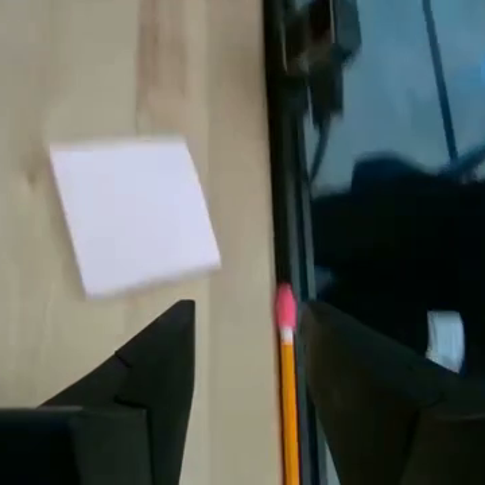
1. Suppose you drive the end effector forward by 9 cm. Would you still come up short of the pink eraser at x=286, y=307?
yes
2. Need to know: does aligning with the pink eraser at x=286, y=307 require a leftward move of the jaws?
no
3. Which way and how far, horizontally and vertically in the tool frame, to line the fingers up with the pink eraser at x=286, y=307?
right by 3.9 cm, then down by 6.9 cm
